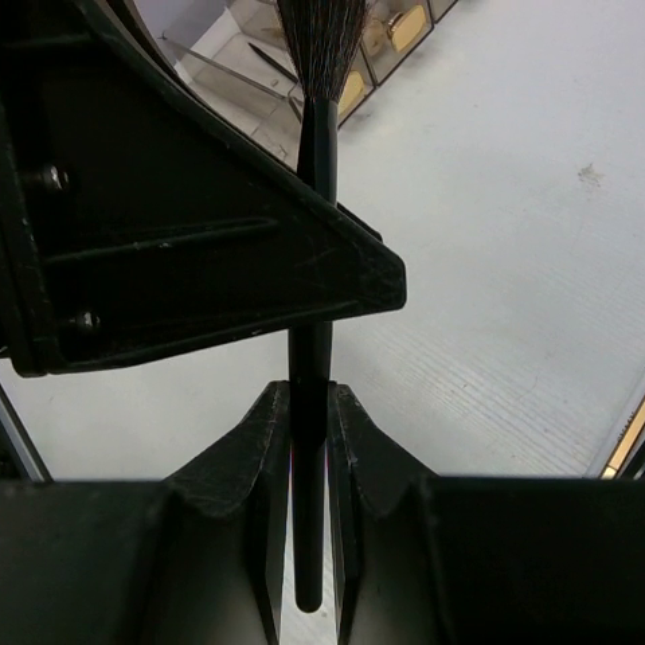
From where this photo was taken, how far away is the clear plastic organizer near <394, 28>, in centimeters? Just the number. 43.3
